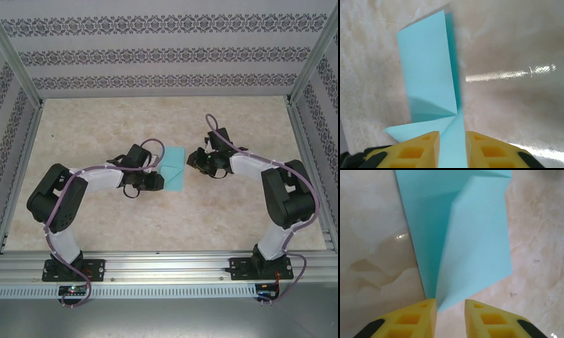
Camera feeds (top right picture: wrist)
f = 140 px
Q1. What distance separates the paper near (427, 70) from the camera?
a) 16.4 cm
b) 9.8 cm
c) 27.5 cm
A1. a

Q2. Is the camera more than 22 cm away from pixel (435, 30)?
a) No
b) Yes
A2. a

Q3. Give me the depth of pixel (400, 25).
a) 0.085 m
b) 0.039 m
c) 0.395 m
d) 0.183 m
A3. d

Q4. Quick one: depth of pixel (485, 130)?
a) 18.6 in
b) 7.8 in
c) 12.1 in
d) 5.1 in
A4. d

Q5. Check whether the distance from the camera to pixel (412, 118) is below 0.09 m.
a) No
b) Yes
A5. a

